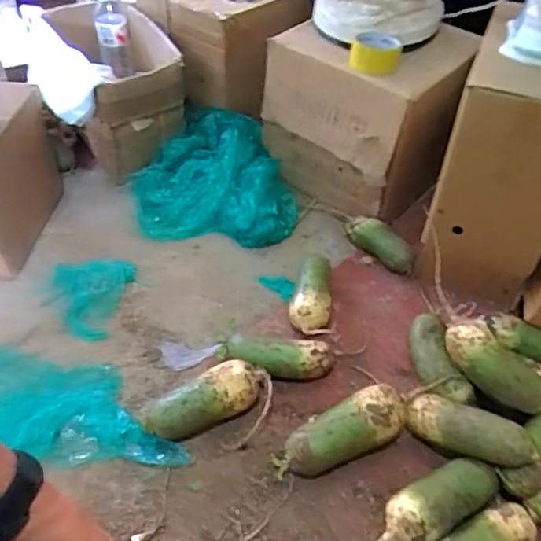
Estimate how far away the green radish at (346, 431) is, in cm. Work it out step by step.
Opposite edges: (277, 472), (404, 402)
Real span ≈ 20.2 cm
Span in pixels = sqrt((404 - 277)^2 + (472 - 402)^2) = 145 px
Focal length ≈ 550 px
Distance from the camera = focal length * real span / span in pixels = 550 * 20.2 / 145 = 76.6 cm
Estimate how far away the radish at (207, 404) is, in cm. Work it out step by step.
Opposite edges: (146, 430), (258, 370)
Real span ≈ 18.6 cm
Span in pixels = sqrt((258 - 146)^2 + (430 - 370)^2) = 127 px
Distance from the camera = focal length * real span / span in pixels = 550 * 18.6 / 127 = 80.6 cm
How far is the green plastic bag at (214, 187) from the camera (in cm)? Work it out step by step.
Opposite edges: (129, 188), (290, 189)
Real span ≈ 33.2 cm
Span in pixels = sqrt((290 - 129)^2 + (189 - 188)^2) = 161 px
Distance from the camera = focal length * real span / span in pixels = 550 * 33.2 / 161 = 113.4 cm
